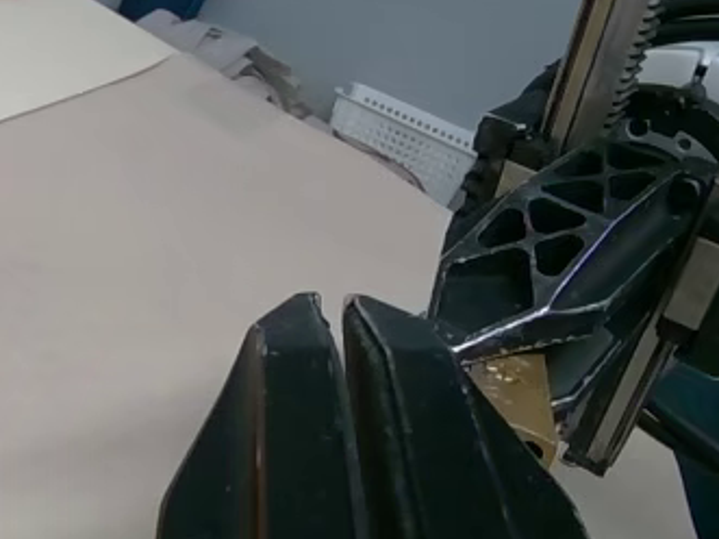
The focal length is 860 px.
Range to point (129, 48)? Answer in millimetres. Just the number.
613

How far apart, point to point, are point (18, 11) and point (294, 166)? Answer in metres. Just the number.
0.215

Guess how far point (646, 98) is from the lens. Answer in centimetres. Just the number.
19.0

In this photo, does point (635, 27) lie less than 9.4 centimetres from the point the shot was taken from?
No.

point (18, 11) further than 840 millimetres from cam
No.

